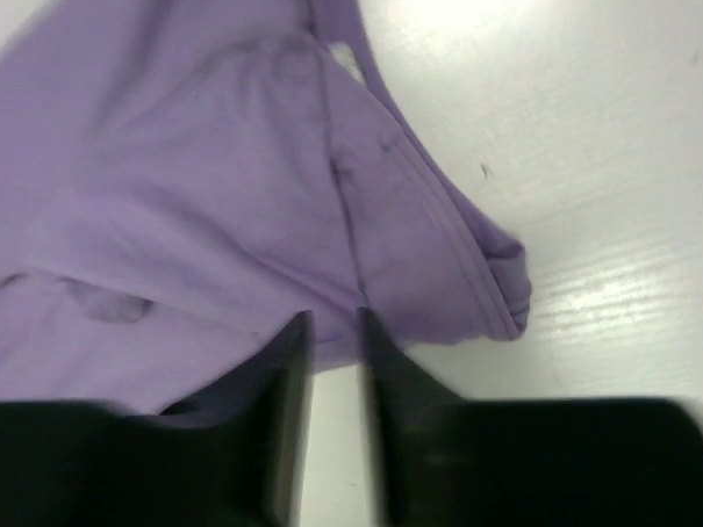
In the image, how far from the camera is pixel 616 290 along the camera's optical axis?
0.195 meters

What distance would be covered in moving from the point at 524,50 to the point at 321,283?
5.31 inches

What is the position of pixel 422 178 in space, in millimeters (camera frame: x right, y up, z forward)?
(31, 38, 203)

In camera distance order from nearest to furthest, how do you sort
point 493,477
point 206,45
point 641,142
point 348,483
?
point 493,477 → point 641,142 → point 206,45 → point 348,483

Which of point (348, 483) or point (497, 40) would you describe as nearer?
point (497, 40)

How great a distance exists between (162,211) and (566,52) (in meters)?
0.203

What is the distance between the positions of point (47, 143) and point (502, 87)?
0.236 meters

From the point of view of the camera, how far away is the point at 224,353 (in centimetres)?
25.8

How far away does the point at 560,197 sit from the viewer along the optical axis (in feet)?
0.628

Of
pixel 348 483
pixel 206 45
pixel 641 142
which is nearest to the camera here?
pixel 641 142

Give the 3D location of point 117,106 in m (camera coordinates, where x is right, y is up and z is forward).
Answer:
(-0.119, 0.080, 0.232)

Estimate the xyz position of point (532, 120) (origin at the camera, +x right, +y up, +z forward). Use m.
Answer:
(0.074, 0.058, 0.186)

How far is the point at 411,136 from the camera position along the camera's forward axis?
200 millimetres

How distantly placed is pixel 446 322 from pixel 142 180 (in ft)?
0.565

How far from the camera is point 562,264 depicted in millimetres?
198

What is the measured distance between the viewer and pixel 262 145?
21.8 centimetres

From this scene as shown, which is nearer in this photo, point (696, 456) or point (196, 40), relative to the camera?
point (696, 456)

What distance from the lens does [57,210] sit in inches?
10.16

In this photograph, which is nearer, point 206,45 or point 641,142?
point 641,142

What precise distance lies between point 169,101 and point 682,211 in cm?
23.2

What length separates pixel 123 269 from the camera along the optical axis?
259mm

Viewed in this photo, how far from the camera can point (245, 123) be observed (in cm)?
21.7

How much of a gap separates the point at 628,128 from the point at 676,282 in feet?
0.218
